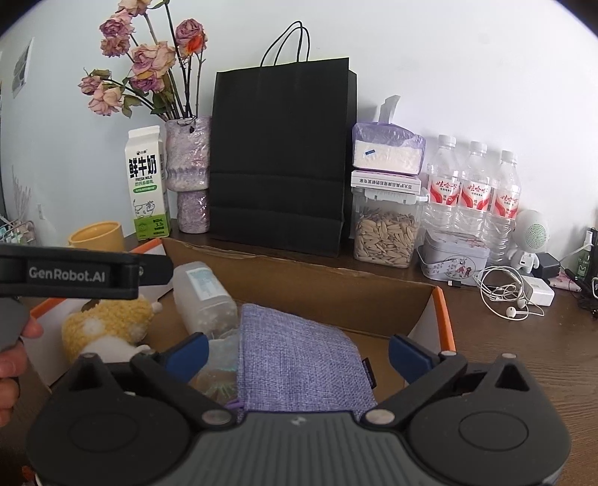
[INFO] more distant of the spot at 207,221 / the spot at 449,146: spot at 207,221
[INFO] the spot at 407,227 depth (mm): 397
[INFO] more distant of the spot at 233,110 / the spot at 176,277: spot at 233,110
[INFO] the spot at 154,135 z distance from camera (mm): 450
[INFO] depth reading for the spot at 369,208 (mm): 404
